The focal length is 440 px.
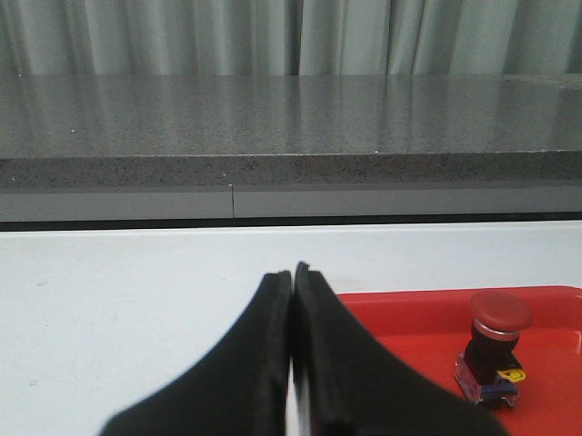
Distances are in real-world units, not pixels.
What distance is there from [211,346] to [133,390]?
0.068 m

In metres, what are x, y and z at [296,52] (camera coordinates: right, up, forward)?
(0.010, 0.350, 1.073)

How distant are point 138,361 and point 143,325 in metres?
0.044

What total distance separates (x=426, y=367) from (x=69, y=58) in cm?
105.8

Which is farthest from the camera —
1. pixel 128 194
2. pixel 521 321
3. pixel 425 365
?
pixel 128 194

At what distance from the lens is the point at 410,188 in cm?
56.3

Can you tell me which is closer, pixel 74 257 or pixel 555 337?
pixel 555 337

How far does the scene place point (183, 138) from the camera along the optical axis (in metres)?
0.595

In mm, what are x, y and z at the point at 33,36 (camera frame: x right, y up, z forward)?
(-577, 360, 1003)

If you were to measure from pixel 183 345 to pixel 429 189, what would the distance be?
354 millimetres

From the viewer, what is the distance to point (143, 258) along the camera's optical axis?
19.77 inches

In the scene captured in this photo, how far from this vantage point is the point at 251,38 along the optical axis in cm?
104.8

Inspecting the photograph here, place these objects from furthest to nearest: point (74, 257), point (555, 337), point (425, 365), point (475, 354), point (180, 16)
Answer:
point (180, 16) → point (74, 257) → point (555, 337) → point (425, 365) → point (475, 354)

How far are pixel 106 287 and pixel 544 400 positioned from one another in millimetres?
394

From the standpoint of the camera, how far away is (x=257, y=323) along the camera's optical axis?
0.089m

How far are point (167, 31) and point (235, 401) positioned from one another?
106.6 cm

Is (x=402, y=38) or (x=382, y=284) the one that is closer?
(x=382, y=284)

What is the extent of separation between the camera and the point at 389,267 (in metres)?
0.485

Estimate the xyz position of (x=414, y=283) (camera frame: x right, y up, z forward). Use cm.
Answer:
(12.5, -8.8, 45.6)

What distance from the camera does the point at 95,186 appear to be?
543 mm

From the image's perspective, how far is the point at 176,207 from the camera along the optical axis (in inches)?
22.24

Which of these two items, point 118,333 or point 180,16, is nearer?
point 118,333

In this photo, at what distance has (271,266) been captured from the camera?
48.7 centimetres
